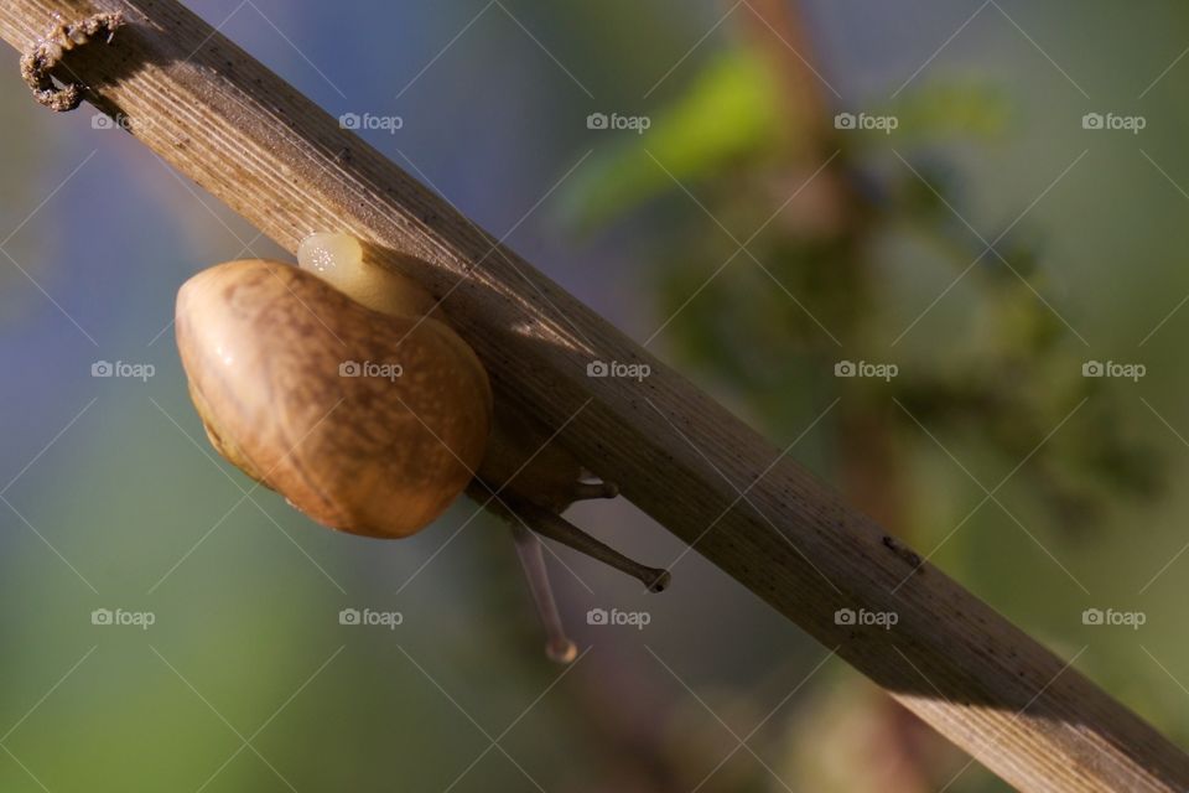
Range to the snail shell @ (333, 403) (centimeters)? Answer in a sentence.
The picture puts the snail shell @ (333, 403) at a depth of 5.7 cm.
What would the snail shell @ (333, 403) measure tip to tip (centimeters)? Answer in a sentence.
A ruler laid along the snail shell @ (333, 403) would read about 1.3 cm.
